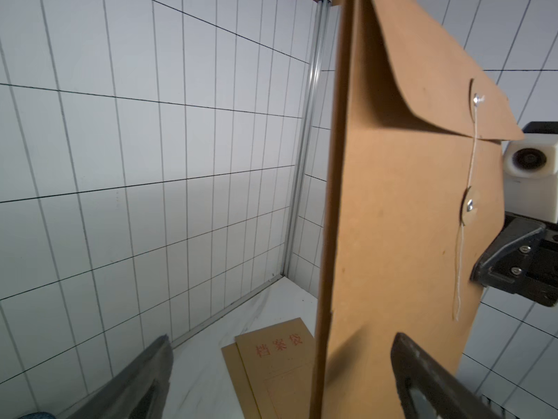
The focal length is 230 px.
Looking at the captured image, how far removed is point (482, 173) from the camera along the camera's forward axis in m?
0.169

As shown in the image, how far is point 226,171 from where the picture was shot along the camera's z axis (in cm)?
65.5

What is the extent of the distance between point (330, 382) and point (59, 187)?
0.508m

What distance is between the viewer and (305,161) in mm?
891

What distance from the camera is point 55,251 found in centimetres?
41.4

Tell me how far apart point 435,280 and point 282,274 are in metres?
0.951

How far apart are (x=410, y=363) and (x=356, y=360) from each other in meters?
0.025

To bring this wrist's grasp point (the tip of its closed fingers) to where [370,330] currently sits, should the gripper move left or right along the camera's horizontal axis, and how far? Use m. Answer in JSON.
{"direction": "right", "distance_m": 0.043}

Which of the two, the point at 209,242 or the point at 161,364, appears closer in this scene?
the point at 161,364

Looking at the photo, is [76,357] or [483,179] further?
[76,357]

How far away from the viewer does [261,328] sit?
76.0 cm

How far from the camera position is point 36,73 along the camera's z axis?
0.333 m

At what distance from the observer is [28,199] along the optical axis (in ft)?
1.204

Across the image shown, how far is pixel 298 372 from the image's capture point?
0.644 meters

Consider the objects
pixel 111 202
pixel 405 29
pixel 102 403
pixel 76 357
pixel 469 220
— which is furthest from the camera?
pixel 76 357

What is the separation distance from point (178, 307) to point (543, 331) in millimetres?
915

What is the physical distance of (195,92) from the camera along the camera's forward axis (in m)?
0.518

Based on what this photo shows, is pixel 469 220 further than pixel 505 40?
No

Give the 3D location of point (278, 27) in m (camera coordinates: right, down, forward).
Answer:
(-0.003, -0.461, 0.637)

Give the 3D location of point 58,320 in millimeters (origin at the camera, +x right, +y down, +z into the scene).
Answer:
(-440, 206, 450)

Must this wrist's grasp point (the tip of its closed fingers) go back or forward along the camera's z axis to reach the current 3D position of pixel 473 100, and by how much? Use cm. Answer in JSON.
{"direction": "forward", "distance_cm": 4.2}

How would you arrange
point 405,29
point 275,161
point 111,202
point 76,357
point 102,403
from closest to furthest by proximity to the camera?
point 102,403, point 405,29, point 111,202, point 76,357, point 275,161

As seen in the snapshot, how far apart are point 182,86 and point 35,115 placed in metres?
0.250

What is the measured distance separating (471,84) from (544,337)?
747mm

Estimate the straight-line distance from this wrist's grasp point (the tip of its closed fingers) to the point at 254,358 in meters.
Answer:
0.664

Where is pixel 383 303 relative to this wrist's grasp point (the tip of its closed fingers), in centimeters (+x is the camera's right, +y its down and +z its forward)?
(5.0, -1.1, 1.3)

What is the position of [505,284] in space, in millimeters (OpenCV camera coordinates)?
(209, 65, 222)
